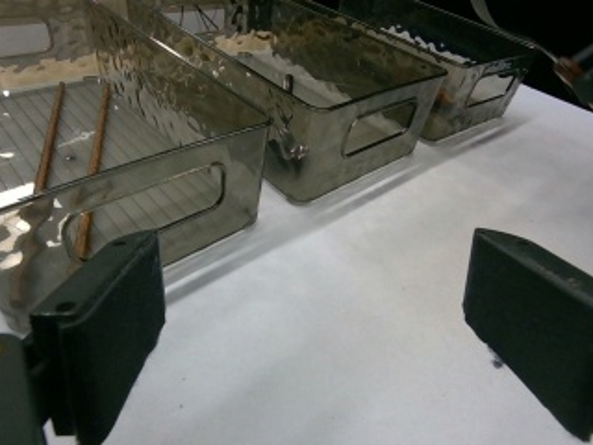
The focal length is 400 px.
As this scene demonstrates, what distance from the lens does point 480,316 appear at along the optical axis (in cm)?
9.3

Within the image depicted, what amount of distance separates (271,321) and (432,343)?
88 mm

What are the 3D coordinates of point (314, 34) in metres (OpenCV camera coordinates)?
(0.019, -0.205, 0.438)

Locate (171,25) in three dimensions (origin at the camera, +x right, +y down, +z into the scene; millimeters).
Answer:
(-100, -157, 316)

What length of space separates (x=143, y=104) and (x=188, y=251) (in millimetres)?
166

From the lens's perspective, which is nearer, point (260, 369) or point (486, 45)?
point (260, 369)

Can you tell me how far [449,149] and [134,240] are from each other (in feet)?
1.18

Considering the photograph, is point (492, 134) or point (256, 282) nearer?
point (256, 282)

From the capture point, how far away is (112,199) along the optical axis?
176 mm

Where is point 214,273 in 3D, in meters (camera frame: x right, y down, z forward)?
(-0.048, 0.030, 0.233)

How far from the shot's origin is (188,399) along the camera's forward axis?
0.580 feet

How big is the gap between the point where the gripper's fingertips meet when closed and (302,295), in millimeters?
122

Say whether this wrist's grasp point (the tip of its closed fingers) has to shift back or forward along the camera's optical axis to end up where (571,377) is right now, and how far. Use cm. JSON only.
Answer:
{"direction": "back", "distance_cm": 4.5}

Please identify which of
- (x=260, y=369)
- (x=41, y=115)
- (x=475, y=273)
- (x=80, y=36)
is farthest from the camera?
(x=80, y=36)

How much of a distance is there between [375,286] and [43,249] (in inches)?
6.91

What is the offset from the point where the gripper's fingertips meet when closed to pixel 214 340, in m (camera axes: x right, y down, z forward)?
(-0.047, 0.052, 0.087)

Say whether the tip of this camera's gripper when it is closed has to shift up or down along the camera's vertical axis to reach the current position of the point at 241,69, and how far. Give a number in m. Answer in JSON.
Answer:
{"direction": "up", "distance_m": 0.112}

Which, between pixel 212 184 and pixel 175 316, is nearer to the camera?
pixel 175 316

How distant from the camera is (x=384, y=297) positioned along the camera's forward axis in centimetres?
24.0

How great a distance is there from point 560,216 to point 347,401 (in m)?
0.26

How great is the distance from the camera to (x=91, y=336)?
0.212 feet

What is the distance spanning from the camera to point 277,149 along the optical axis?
0.917 ft

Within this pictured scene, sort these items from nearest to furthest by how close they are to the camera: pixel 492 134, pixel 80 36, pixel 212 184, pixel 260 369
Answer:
pixel 260 369 → pixel 212 184 → pixel 80 36 → pixel 492 134

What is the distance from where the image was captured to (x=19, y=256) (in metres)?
0.16

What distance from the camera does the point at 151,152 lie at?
307 millimetres

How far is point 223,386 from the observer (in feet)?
0.60

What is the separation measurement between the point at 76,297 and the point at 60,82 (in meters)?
0.38
